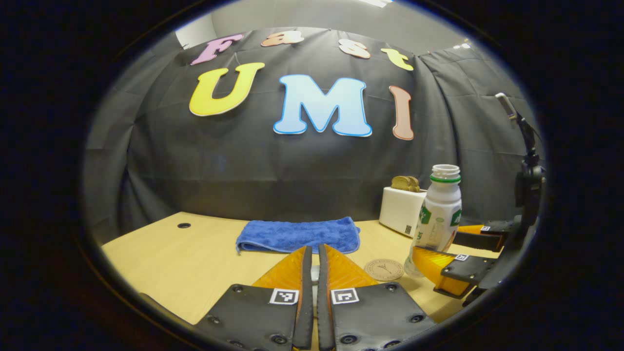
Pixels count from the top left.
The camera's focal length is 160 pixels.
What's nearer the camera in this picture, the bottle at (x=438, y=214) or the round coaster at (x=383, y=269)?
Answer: It's the bottle.
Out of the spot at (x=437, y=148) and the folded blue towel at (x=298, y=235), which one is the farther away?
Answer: Looks like the spot at (x=437, y=148).
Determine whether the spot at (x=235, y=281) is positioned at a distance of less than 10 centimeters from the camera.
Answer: no
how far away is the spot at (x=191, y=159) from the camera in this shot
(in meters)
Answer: About 0.503 meters from the camera.
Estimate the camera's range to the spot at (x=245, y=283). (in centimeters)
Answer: 22.0 centimeters from the camera.
